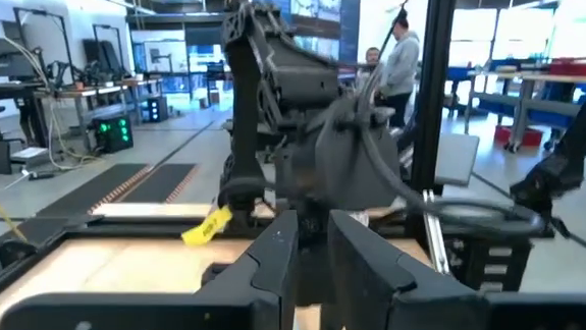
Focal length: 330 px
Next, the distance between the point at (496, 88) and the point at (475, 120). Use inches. 21.5 in
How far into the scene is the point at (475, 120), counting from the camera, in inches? 207.2 in
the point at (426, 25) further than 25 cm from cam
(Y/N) Y
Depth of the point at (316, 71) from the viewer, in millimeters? 305 mm
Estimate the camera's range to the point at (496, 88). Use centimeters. 500.9 cm
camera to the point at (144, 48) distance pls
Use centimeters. 535.3 cm
